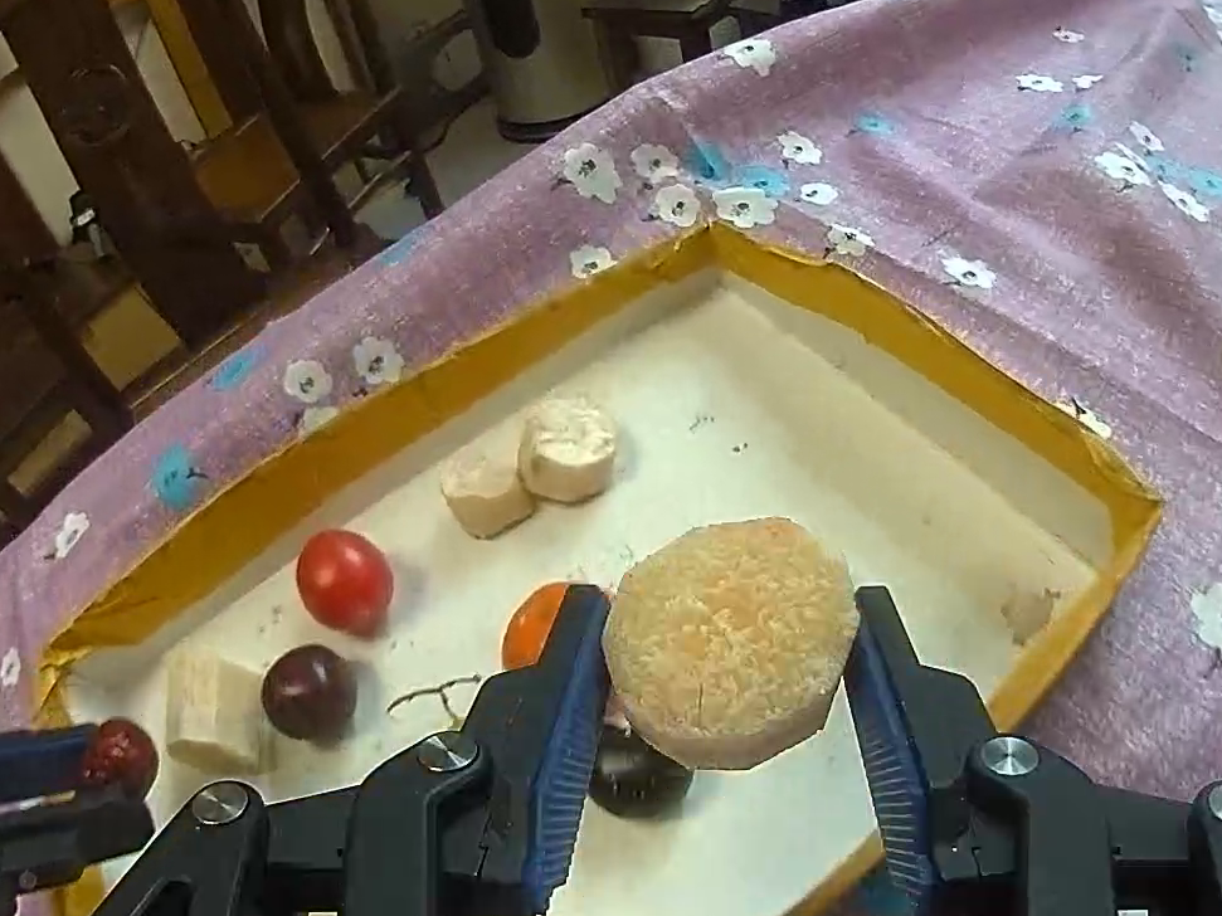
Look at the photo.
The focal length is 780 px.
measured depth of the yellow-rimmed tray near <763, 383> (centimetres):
26.0
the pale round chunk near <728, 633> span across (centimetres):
3.6
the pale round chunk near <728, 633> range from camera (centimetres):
10.3
